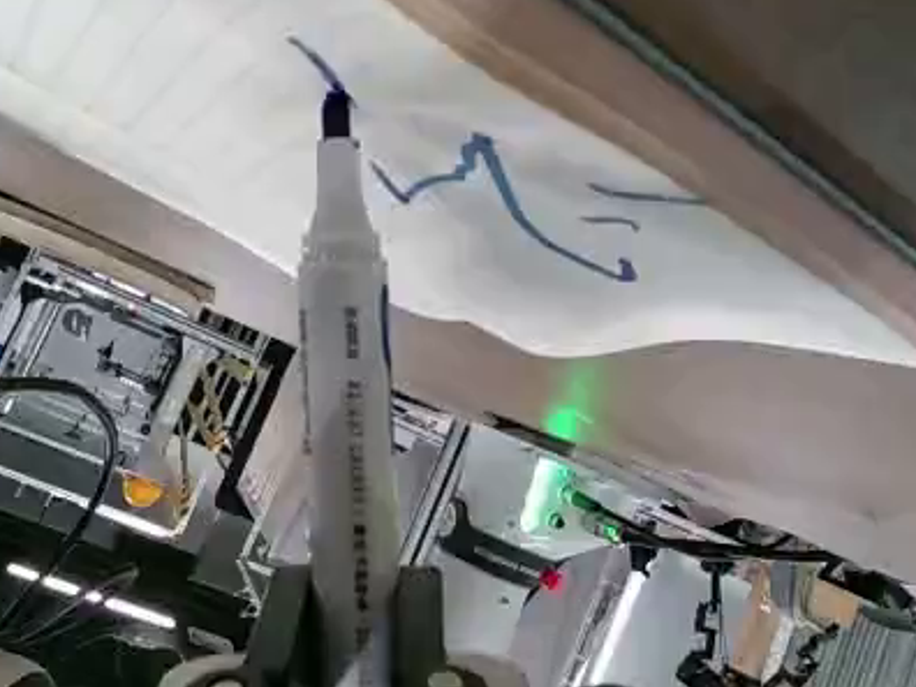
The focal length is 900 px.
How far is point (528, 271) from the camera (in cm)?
18.7
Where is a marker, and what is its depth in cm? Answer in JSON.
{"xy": [345, 294], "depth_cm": 13.3}
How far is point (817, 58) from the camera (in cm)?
9.0
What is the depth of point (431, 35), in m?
0.103
